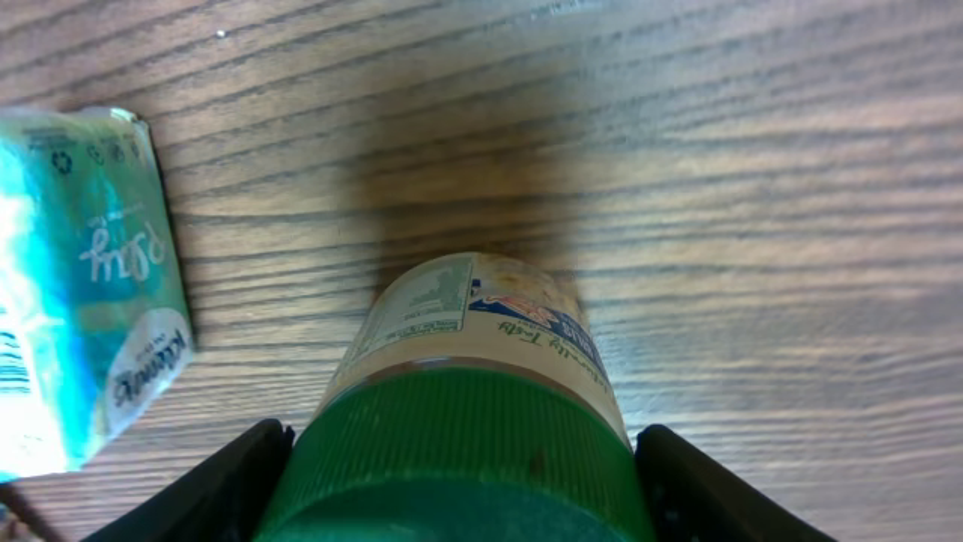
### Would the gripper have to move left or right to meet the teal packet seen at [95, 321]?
left

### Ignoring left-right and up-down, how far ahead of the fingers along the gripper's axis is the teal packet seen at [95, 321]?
approximately 0.019 metres

